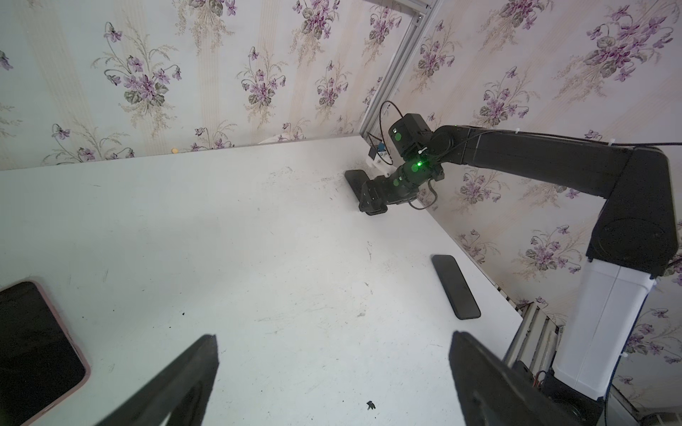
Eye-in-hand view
From where this photo was taken, how far away is the spot at pixel column 130, row 302, in mm? -> around 335 mm
Judging from the image, how far is the spot at pixel column 501, row 157 from the spot at pixel column 434, row 200, in mm? -> around 459 mm
Pick the nearer of the spot at pixel column 124, row 255 and the spot at pixel column 89, row 337. -> the spot at pixel column 89, row 337
Am I right that the spot at pixel column 501, row 157 is closer to the camera than the spot at pixel column 434, row 200, or not? Yes or no? -> yes
What distance separates the spot at pixel column 487, row 28 from the camera, in mm? -> around 604 mm
Range to the spot at pixel column 408, row 229, in mm? -> around 658 mm
How far apart are the spot at pixel column 130, row 302 and the spot at pixel column 89, row 337 in real space, point to point, in mm? -> around 49 mm
